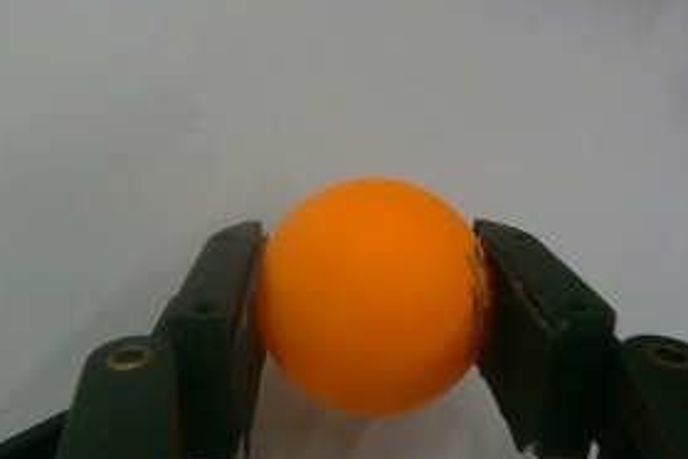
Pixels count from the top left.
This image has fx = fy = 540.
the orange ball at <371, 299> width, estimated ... 3.4 cm
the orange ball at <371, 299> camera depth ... 6.8 cm
